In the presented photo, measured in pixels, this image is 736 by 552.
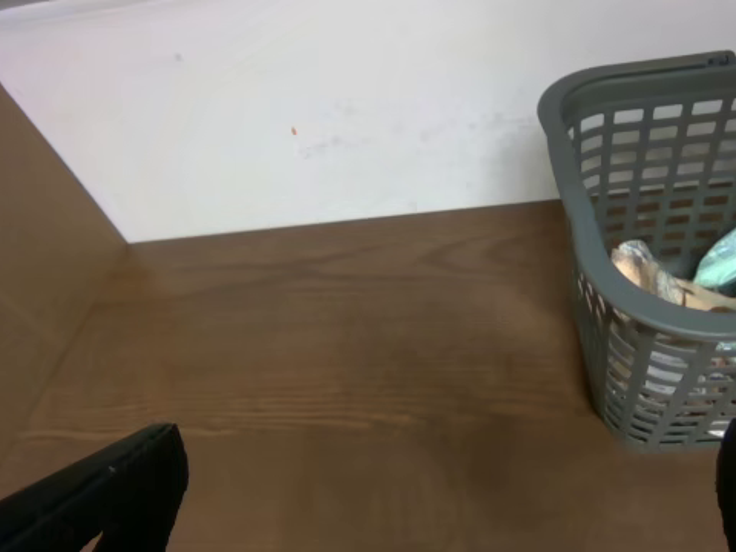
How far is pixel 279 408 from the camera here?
0.599m

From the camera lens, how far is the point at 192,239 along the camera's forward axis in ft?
2.804

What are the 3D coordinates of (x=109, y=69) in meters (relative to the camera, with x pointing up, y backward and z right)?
(0.256, -0.650, -0.318)

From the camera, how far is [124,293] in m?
0.801

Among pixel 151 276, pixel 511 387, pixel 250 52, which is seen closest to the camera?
pixel 511 387

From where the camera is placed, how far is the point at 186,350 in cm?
69.5

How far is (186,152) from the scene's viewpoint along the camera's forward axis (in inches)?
28.70

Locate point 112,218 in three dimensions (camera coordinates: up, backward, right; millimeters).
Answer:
(92, -838, -404)

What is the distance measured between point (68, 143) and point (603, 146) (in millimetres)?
703

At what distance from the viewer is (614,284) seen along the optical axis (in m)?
0.277

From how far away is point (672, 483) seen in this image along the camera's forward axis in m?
0.441

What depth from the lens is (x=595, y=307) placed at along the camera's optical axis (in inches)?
14.92

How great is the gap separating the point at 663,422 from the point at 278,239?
59.6 cm

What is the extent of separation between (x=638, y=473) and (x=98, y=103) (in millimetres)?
774

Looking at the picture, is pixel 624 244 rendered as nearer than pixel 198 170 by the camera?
Yes

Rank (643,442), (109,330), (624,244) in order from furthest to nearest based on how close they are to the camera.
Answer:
1. (109,330)
2. (624,244)
3. (643,442)

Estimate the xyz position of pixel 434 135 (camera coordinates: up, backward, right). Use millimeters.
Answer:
(190, -670, 91)

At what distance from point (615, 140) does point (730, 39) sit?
0.239m

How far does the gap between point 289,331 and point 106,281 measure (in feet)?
1.134

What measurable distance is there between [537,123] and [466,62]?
129 mm

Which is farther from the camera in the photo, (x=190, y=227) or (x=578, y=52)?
(x=190, y=227)

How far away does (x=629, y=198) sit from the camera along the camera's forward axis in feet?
1.656

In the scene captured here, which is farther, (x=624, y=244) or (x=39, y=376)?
(x=39, y=376)
